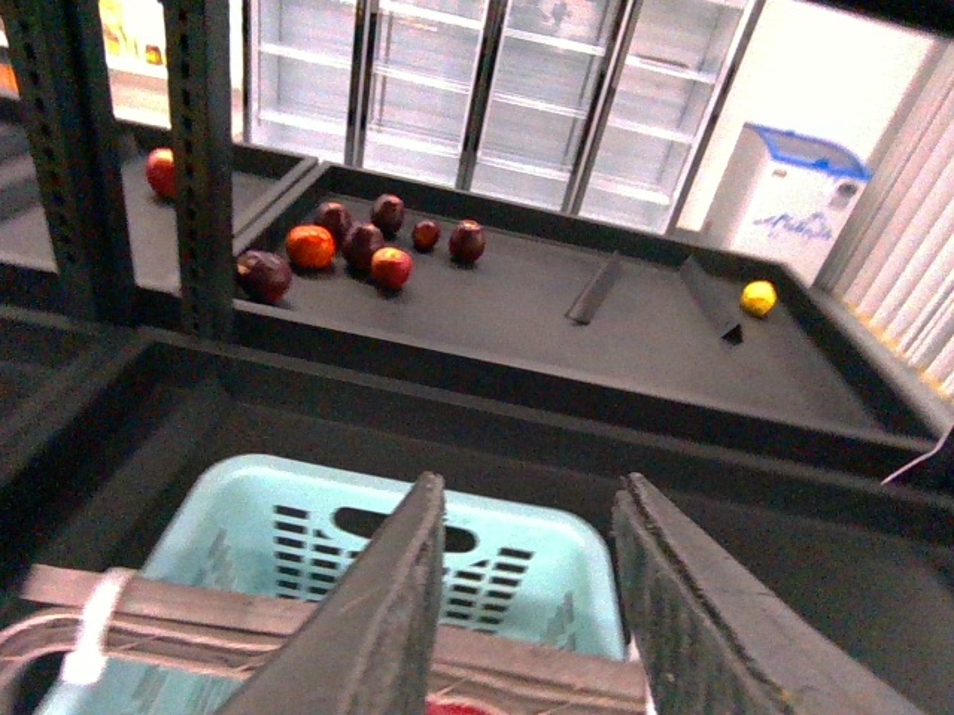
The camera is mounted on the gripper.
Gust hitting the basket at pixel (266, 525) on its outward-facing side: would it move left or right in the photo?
Right
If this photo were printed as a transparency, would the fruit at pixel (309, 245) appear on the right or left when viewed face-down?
Right
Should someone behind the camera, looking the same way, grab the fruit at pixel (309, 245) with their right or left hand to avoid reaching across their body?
Left
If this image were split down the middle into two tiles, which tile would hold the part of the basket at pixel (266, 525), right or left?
Left
